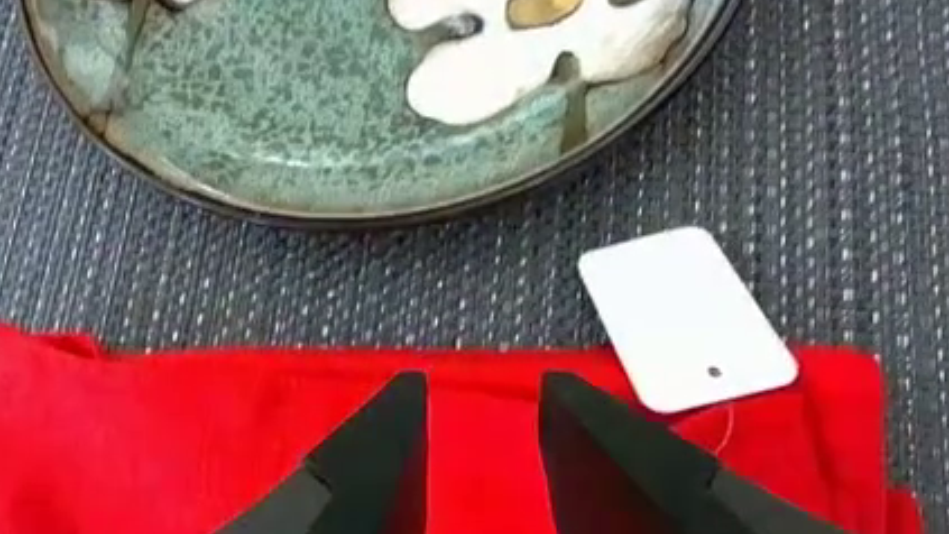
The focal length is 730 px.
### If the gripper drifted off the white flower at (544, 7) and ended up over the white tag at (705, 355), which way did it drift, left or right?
Right

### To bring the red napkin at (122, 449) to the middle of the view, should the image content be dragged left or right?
Right

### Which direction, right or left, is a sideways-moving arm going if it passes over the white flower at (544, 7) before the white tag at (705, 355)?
Right

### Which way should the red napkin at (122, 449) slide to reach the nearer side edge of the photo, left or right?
Left

